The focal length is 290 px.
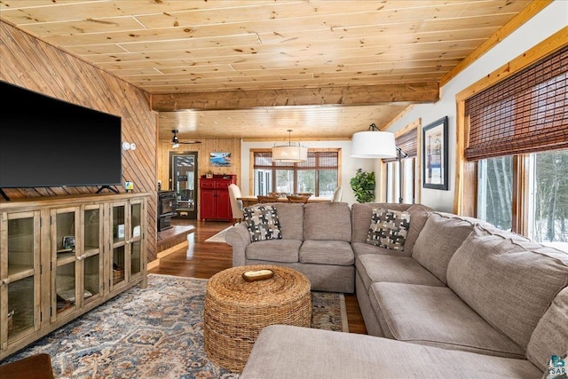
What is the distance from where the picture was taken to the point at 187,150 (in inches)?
324

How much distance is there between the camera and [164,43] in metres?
2.47

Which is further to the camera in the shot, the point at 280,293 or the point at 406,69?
the point at 406,69

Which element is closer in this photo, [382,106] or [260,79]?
[260,79]

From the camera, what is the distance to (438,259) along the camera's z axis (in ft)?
7.07

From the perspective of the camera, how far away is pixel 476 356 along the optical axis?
3.85 feet

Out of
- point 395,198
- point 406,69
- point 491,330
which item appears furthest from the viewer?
point 395,198

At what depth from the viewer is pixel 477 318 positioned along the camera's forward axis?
1.50 meters

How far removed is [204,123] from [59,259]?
13.9ft

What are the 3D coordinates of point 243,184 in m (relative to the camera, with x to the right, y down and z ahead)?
(-1.13, -0.15, 8.04)

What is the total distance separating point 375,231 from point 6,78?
11.6 ft

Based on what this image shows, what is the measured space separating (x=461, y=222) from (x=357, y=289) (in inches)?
44.6

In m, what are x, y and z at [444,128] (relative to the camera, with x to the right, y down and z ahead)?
(1.75, -0.67, 3.14)

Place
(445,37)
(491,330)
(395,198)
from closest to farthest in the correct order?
(491,330)
(445,37)
(395,198)

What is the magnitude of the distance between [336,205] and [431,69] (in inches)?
71.9

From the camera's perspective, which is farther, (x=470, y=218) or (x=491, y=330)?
(x=470, y=218)

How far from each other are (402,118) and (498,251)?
370cm

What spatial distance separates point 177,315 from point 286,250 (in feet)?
3.99

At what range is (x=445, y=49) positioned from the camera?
2.54 m

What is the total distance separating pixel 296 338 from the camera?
125 cm

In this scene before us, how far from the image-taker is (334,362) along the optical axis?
109 centimetres

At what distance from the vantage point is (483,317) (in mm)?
1486

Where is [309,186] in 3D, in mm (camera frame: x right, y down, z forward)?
(699, -74, 7934)
